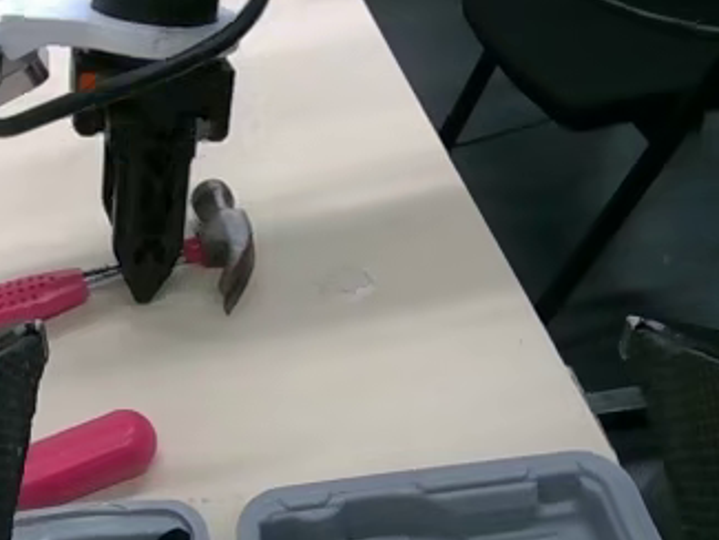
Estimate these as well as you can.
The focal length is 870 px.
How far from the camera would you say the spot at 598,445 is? About 29.2 centimeters from the camera.
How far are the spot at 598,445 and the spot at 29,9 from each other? I'd say 24.6 centimeters.
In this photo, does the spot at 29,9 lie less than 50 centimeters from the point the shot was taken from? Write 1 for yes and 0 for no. 1
